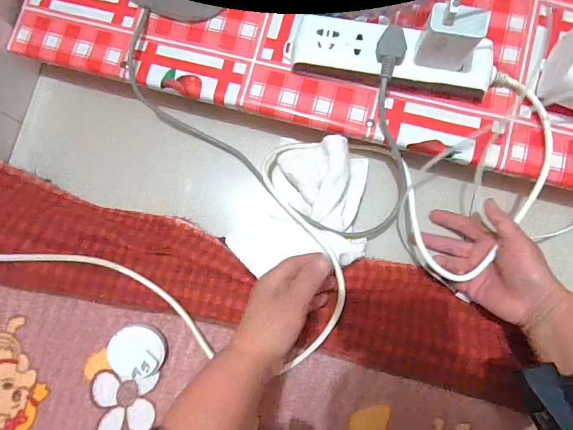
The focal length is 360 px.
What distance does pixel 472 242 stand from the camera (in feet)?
1.397

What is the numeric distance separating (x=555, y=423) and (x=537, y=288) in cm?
11.6

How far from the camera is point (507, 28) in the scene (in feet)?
1.339

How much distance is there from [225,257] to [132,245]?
0.115 m

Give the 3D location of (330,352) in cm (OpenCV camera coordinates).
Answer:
(5.1, 16.1, 42.6)

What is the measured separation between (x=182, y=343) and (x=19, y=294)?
0.181 meters

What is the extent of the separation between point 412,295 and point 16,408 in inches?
18.59

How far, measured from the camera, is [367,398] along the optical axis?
16.75 inches

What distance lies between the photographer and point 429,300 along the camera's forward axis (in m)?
0.427

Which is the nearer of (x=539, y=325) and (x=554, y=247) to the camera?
(x=539, y=325)

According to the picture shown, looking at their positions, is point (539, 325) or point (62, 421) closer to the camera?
point (539, 325)

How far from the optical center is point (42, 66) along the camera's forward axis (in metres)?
0.487

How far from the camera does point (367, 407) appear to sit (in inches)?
16.73

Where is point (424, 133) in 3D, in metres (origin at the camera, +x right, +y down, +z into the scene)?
(0.151, -0.089, 0.396)

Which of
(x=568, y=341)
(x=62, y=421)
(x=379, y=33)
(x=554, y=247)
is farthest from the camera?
(x=554, y=247)

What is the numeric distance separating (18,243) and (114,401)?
211 millimetres

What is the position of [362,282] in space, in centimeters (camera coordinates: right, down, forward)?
(8.9, 8.0, 42.7)

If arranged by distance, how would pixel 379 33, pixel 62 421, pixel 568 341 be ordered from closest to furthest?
pixel 568 341 < pixel 379 33 < pixel 62 421

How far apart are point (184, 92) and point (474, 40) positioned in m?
0.304

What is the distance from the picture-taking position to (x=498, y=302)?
0.377 metres

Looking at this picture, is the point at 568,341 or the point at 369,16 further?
the point at 369,16

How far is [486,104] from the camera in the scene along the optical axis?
398mm

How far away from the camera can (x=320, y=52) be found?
15.21 inches
